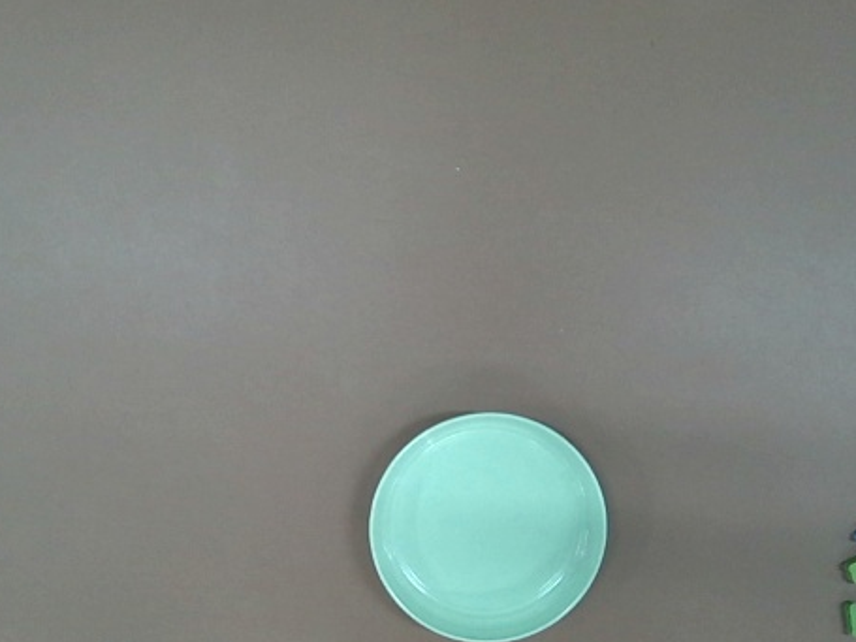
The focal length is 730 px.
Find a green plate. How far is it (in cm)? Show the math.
Pixel: (490, 518)
Opposite edges: (382, 580), (593, 475)
Span in pixels = √((593 − 382)² + (580 − 475)²) = 236 px
Physical span ≈ 19.9 cm
Depth = focal length × physical span / span in pixels = 730 × 19.9 / 236 = 61.6 cm
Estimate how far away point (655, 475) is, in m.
0.638
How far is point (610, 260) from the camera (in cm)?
61.7
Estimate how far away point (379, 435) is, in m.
0.632
